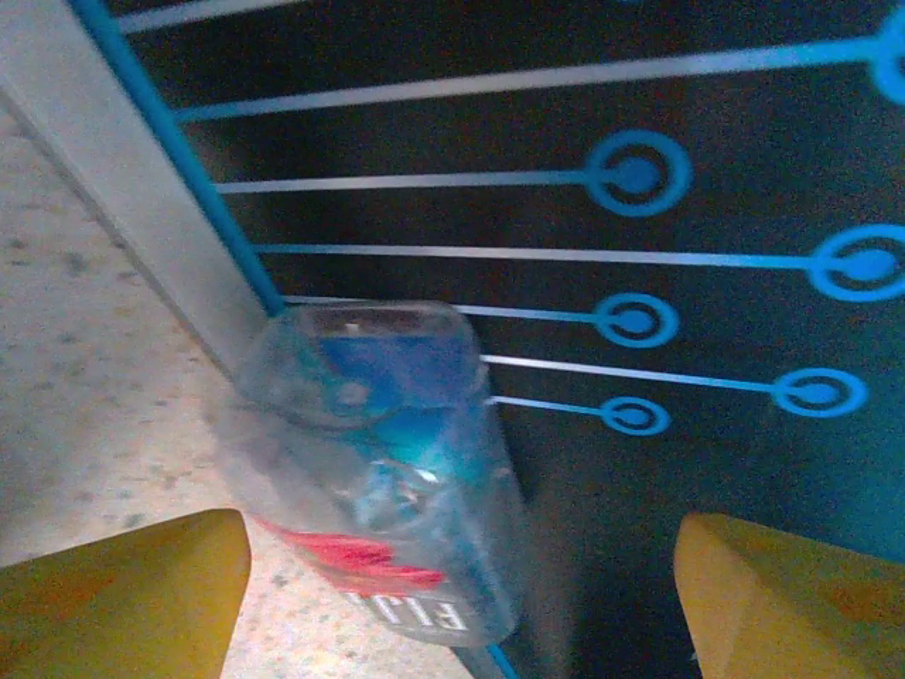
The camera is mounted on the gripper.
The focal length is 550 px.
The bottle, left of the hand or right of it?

left

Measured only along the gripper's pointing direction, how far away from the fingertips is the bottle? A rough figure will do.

approximately 18 millimetres

